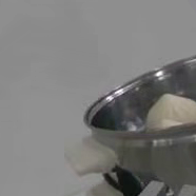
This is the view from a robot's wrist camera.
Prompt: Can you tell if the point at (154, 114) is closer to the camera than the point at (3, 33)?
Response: Yep.

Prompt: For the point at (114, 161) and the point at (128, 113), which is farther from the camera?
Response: point at (128, 113)

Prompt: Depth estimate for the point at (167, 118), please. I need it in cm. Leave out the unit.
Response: 47.2

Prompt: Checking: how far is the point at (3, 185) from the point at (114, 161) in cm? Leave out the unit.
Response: 41.2

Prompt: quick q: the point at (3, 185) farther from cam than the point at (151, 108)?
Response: Yep.

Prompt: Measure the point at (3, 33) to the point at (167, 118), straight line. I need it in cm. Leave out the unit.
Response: 36.1

